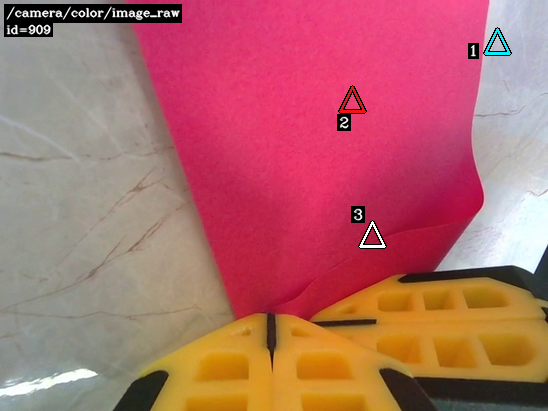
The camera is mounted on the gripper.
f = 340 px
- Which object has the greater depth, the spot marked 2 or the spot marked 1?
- The spot marked 1.
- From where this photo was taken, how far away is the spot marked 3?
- Estimated at 10.2 centimetres.
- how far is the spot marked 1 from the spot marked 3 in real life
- Roughly 6.8 centimetres.
